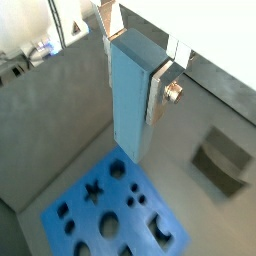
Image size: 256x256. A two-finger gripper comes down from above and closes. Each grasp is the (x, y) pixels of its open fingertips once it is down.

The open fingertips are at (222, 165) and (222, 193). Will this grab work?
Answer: Yes

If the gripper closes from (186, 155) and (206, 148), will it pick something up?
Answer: No

